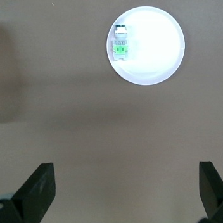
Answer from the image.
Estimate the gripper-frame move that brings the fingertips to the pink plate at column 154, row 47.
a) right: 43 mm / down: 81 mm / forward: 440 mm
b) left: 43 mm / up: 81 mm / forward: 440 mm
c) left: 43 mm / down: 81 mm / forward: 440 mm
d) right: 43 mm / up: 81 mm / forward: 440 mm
d) right: 43 mm / up: 81 mm / forward: 440 mm
